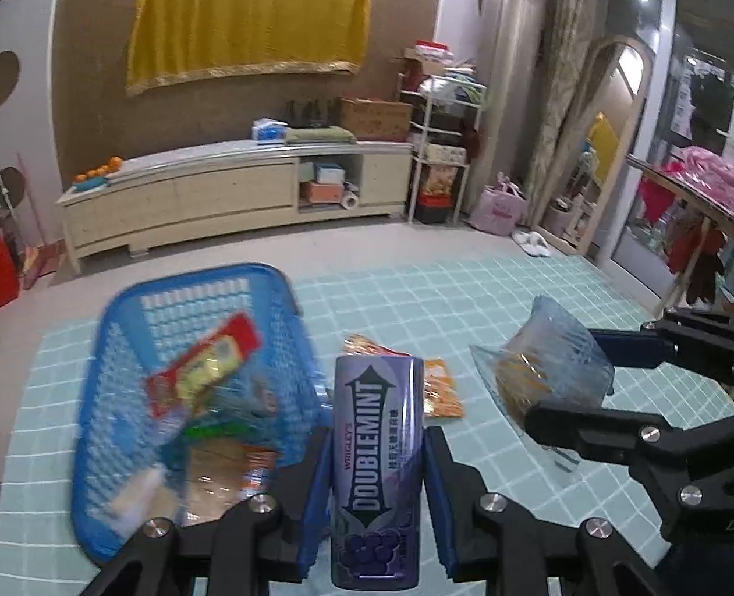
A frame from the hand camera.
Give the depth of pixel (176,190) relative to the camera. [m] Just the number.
1.30

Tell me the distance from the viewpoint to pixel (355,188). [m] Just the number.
1.70

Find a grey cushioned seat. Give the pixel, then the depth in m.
Not found.

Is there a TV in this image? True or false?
False.

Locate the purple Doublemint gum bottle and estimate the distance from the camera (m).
(376,464), 0.10 meters

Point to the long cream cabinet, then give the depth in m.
(230,196), 1.43 meters

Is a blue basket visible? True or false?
True.

